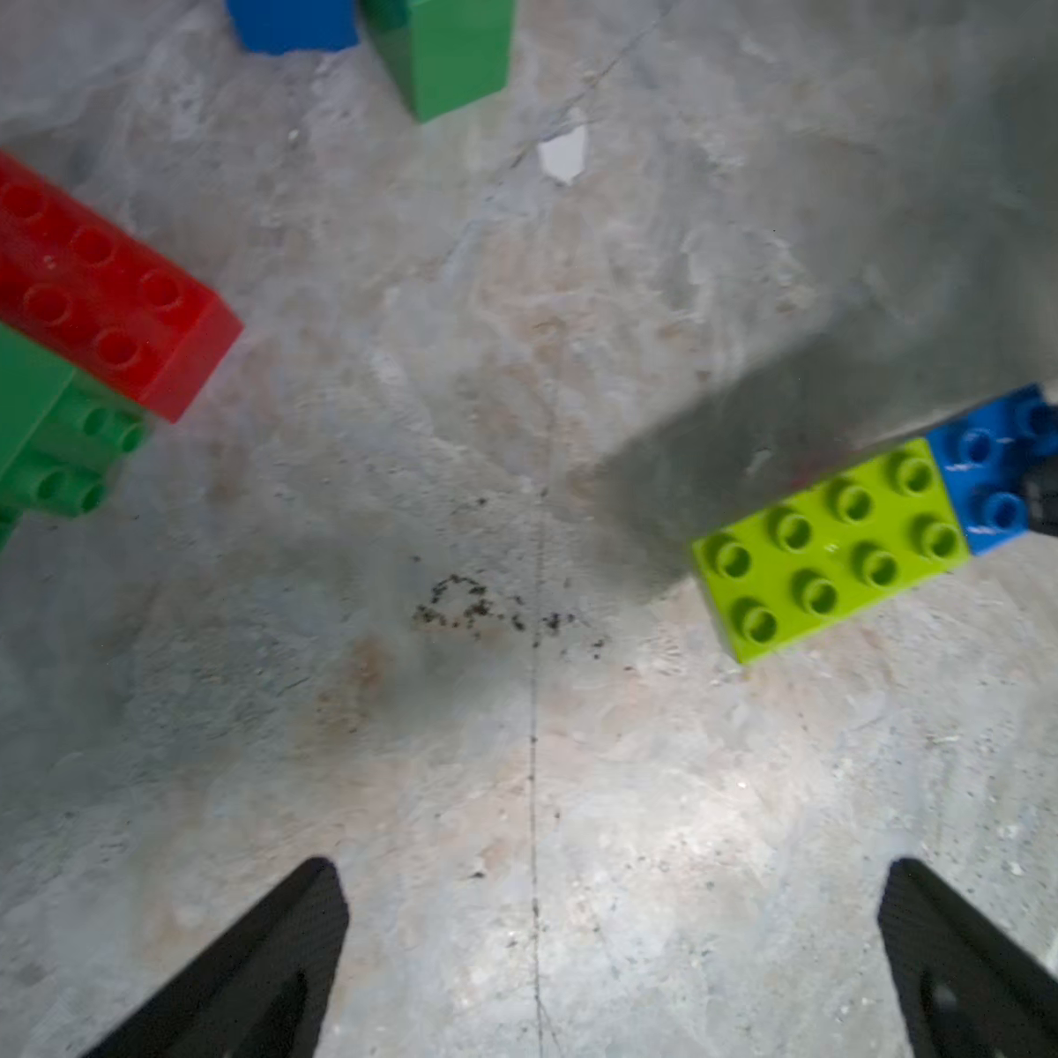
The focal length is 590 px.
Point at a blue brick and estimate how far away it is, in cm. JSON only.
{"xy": [1007, 435], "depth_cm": 15.0}
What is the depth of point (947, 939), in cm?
7.6
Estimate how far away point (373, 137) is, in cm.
17.7
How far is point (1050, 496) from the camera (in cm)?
14.6
